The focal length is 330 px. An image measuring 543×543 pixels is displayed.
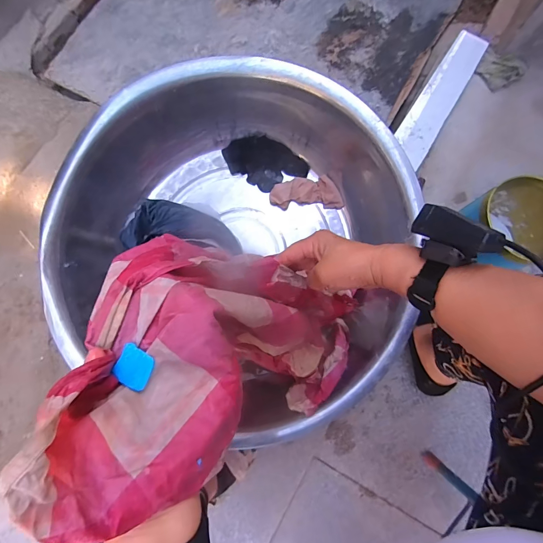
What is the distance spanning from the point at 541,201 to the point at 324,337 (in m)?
0.460

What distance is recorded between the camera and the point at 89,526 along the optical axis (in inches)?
7.01

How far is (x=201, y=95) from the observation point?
636 mm

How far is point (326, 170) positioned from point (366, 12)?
537mm

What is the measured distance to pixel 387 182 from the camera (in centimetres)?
60.8

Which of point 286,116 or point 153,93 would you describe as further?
point 286,116

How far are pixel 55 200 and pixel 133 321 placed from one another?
46.7 cm

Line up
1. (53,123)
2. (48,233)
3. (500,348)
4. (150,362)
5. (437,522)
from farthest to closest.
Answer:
(53,123), (437,522), (48,233), (500,348), (150,362)

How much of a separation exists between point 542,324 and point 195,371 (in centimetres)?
25.3

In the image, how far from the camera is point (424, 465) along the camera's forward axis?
0.669 metres

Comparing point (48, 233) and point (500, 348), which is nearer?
point (500, 348)

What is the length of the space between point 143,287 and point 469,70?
0.877 meters

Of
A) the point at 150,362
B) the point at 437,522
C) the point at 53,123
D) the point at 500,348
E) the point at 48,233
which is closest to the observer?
the point at 150,362

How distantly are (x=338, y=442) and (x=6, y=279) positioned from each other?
81.9 cm

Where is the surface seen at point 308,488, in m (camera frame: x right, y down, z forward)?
(0.074, 0.440, 0.670)

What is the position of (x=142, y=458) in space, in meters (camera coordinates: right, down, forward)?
(-0.081, 0.117, 0.206)

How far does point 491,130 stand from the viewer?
775mm

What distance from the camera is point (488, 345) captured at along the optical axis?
0.893ft

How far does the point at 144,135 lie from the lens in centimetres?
65.8

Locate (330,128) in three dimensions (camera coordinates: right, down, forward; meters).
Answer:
(0.115, -0.278, 0.643)

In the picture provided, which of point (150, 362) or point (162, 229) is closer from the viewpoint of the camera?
point (150, 362)

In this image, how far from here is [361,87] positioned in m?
0.838

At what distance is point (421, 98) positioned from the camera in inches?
29.57
